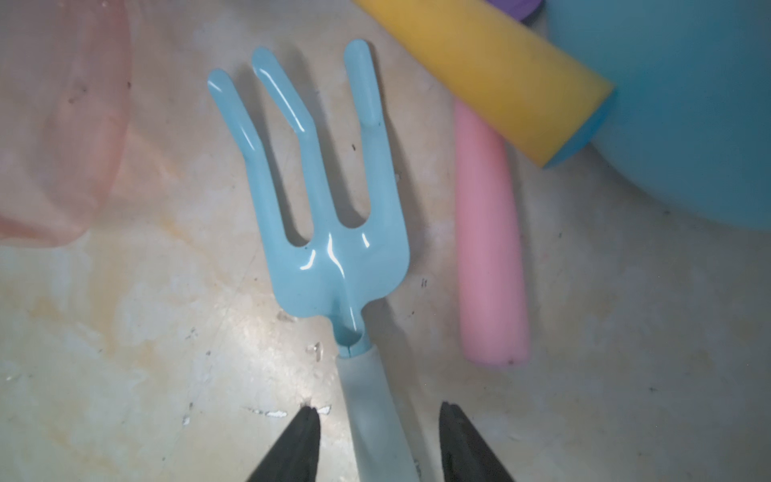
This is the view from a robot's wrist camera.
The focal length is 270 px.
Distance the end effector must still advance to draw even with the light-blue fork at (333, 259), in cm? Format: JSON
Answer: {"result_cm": 3.3}
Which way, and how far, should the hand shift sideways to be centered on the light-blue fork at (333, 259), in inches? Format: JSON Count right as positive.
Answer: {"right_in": -0.8}
